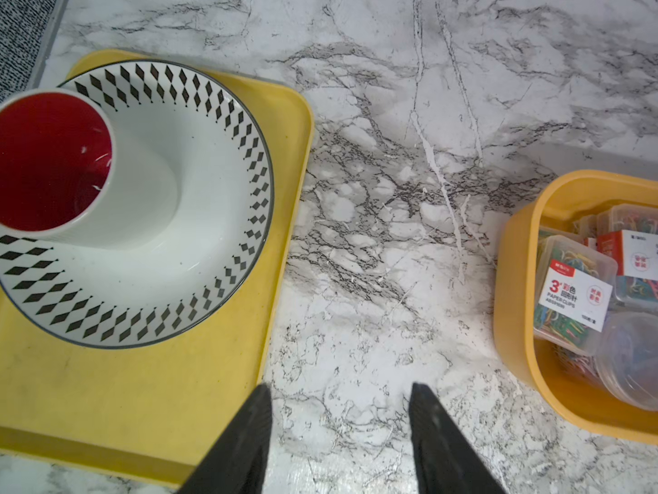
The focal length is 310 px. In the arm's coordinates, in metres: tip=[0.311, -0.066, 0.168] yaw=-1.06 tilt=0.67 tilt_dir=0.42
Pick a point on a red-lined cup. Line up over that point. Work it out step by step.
Red-lined cup: pixel (64, 180)
Spot straight below the gripper: (323, 332)
Error right in the image ≈ -0.184 m
Error up in the image ≈ 0.103 m
Image right, in the arm's axes = (cos(yaw), sin(yaw)) = (cos(-1.06), sin(-1.06)) = (0.489, -0.872)
Image up, in the arm's axes = (-sin(yaw), cos(yaw)) = (0.872, 0.489)
Move = error right × image right + error up × image up = -0.184 × (0.489, -0.872) + 0.103 × (0.872, 0.489) = (0.000, 0.211) m
Target = tip + move = (0.311, -0.066) + (0.000, 0.211) = (0.311, 0.145) m
Length of the move = √(0.000² + 0.211²) = 0.211 m
Already lined up (within 0.02 m)? 0.211 ≥ 0.02, so no
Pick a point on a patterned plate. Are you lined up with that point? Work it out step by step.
Patterned plate: pixel (107, 299)
Spot straight below the gripper: (323, 332)
Error right in the image ≈ -0.163 m
Error up in the image ≈ 0.025 m
Image right, in the arm's axes = (cos(yaw), sin(yaw)) = (cos(-1.06), sin(-1.06)) = (0.489, -0.872)
Image up, in the arm's axes = (-sin(yaw), cos(yaw)) = (0.872, 0.489)
Move = error right × image right + error up × image up = -0.163 × (0.489, -0.872) + 0.025 × (0.872, 0.489) = (-0.058, 0.154) m
Target = tip + move = (0.311, -0.066) + (-0.058, 0.154) = (0.253, 0.088) m
Length of the move = √((-0.058)² + 0.154²) = 0.165 m
Lined up (within 0.02 m)? 0.165 ≥ 0.02, so no
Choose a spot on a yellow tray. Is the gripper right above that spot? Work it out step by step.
Yellow tray: pixel (119, 413)
Spot straight below the gripper: (323, 332)
Error right in the image ≈ -0.154 m
Error up in the image ≈ -0.054 m
Image right, in the arm's axes = (cos(yaw), sin(yaw)) = (cos(-1.06), sin(-1.06)) = (0.489, -0.872)
Image up, in the arm's axes = (-sin(yaw), cos(yaw)) = (0.872, 0.489)
Move = error right × image right + error up × image up = -0.154 × (0.489, -0.872) + (-0.054) × (0.872, 0.489) = (-0.122, 0.108) m
Target = tip + move = (0.311, -0.066) + (-0.122, 0.108) = (0.189, 0.042) m
Length of the move = √((-0.122)² + 0.108²) = 0.163 m
Lined up (within 0.02 m)? 0.163 ≥ 0.02, so no
